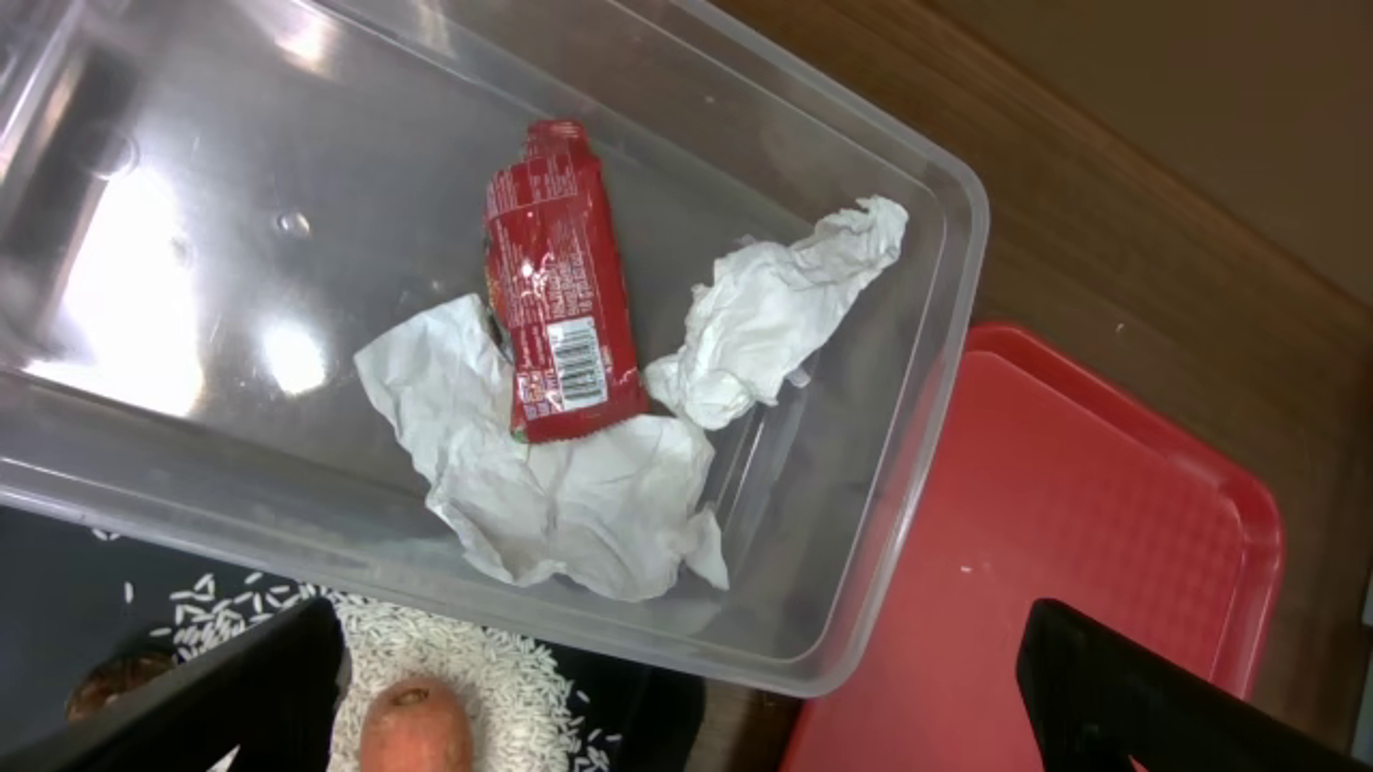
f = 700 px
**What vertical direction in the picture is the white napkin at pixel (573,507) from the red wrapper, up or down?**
down

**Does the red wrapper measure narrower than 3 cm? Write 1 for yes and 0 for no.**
0

